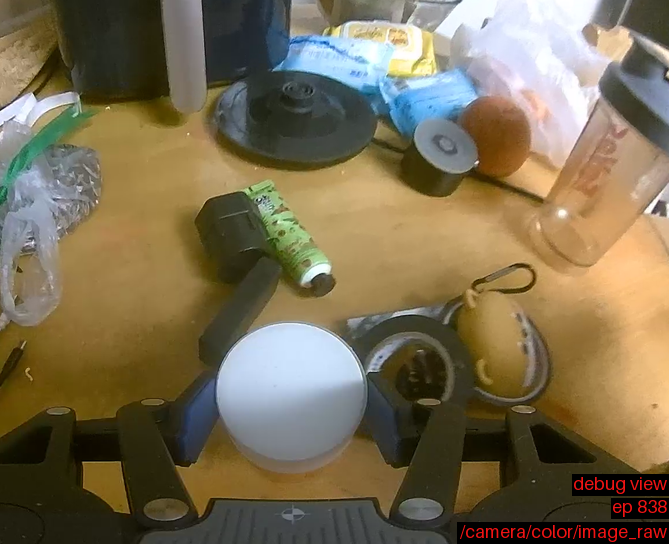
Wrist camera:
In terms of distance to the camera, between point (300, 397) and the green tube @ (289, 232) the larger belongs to the green tube @ (289, 232).
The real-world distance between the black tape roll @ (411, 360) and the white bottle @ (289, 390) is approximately 12.1 cm.
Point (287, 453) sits 11.4 cm from the camera.
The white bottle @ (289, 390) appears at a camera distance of 12.2 cm.
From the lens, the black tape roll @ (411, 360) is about 22.9 cm away.
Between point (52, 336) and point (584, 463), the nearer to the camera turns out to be point (584, 463).
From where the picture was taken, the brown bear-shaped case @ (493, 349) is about 21.6 cm away.
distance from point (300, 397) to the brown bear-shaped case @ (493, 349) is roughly 13.4 cm
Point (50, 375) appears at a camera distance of 20.1 cm.
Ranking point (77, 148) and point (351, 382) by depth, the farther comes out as point (77, 148).
